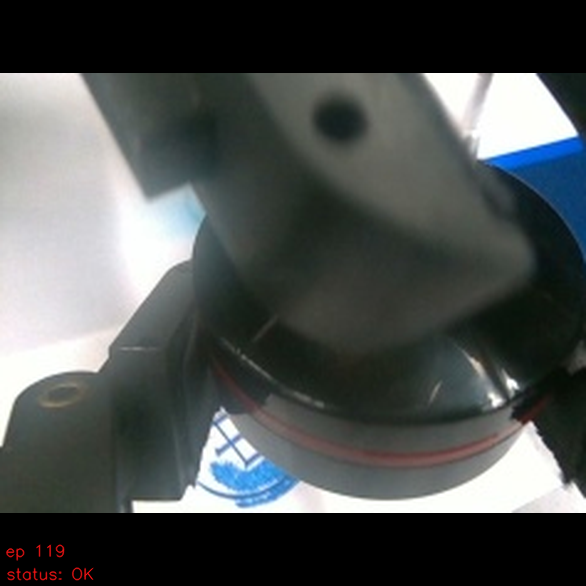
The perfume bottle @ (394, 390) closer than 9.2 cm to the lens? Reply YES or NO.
YES
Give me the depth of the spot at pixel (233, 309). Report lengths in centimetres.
Approximately 7.6 cm
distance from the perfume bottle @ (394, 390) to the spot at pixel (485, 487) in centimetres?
Approximately 11.0 cm
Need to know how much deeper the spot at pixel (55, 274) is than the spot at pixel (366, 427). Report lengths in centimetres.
Approximately 13.8 cm
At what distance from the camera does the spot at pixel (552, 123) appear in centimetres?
Approximately 26.5 cm
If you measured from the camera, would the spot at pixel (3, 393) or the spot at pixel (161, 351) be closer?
The spot at pixel (161, 351)
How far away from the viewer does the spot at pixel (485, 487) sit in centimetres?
Approximately 15.7 cm
